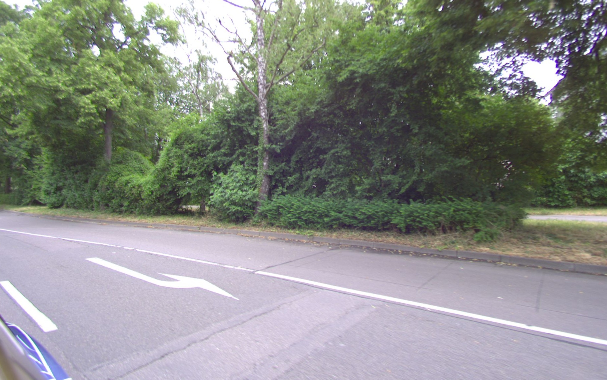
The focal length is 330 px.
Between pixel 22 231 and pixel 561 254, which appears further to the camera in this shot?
pixel 22 231

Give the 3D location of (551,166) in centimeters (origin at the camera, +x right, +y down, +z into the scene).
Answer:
(706, -65, 948)

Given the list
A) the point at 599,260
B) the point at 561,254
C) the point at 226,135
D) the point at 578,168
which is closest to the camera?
the point at 599,260

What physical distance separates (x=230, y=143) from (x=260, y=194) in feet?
8.05

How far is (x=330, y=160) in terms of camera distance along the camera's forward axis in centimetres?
1258

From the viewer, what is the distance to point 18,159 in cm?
2486

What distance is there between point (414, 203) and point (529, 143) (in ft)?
11.8

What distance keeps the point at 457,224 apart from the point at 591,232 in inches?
150

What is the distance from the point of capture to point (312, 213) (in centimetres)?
1006

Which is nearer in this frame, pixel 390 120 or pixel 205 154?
pixel 390 120

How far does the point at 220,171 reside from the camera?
552 inches

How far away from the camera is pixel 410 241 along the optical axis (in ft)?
27.5

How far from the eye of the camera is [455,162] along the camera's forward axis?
27.1ft

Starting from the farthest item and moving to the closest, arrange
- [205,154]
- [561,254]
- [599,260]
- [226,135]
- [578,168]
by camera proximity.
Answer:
[205,154] → [226,135] → [578,168] → [561,254] → [599,260]

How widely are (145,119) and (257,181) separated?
41.9 feet

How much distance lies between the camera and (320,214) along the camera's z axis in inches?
392

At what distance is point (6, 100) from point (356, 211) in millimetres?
13463

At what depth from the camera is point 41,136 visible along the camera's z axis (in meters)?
14.4

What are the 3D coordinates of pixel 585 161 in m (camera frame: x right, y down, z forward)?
(7.58, -0.75, 8.98)

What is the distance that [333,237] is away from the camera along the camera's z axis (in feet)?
31.5

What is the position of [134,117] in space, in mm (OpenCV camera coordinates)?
(-8455, -3518, 16387)

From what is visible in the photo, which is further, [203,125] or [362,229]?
[203,125]

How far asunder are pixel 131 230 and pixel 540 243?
532 inches
